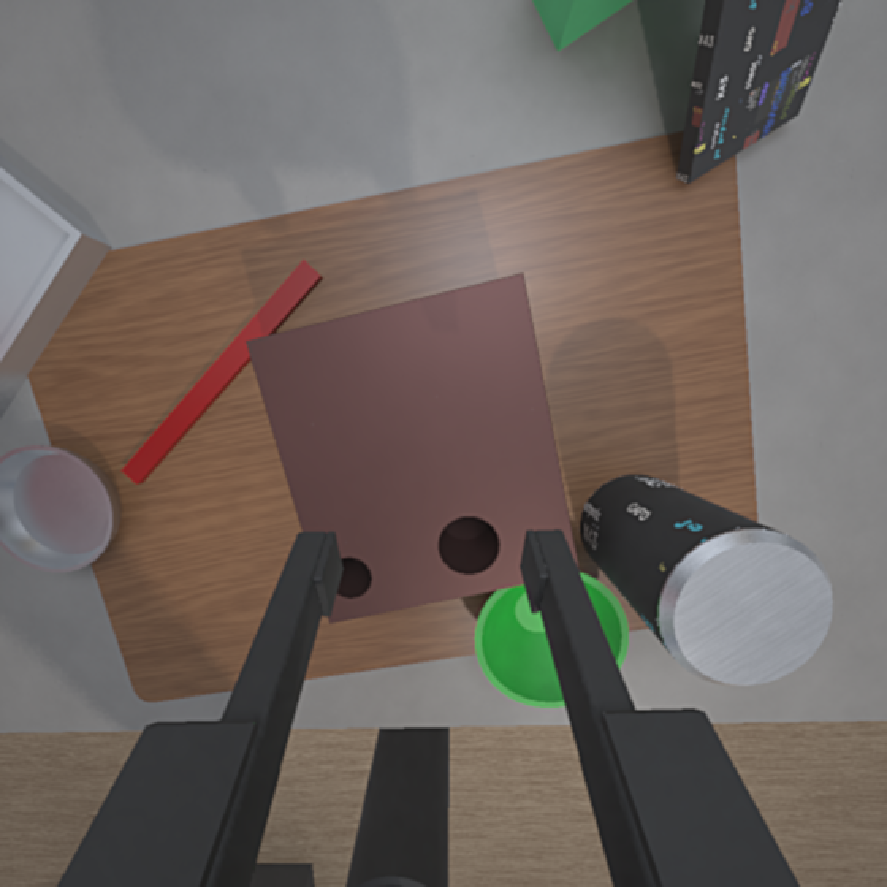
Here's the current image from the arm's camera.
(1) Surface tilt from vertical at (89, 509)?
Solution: Roughly 90 deg
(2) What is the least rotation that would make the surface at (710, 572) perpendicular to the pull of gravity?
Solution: Roughly 0 deg
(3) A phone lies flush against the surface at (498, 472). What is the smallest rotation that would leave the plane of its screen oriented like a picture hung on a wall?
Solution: Roughly 90 deg
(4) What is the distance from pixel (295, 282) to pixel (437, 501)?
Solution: Roughly 170 millimetres
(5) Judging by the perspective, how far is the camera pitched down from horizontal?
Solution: Roughly 81 deg
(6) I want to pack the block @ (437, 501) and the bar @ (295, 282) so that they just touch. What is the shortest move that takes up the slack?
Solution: Roughly 18 millimetres
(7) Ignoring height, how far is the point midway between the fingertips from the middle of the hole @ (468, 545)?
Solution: Roughly 40 millimetres
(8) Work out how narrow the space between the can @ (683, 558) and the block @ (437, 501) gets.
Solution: Roughly 20 millimetres
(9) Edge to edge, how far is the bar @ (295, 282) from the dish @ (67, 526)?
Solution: Roughly 10 millimetres
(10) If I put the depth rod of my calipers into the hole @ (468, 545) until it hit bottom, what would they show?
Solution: Roughly 49 millimetres
